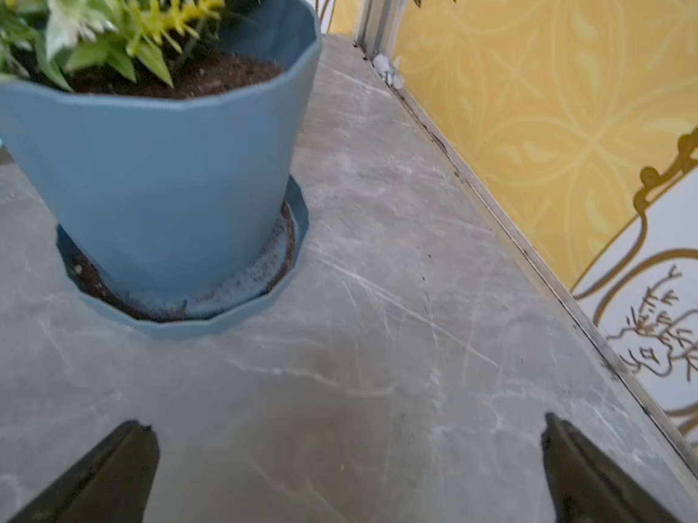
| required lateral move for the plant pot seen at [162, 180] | Left |
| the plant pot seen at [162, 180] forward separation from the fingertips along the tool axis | 3.0 inches |
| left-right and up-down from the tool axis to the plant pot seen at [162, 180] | Left by 2.6 inches; up by 1.2 inches |
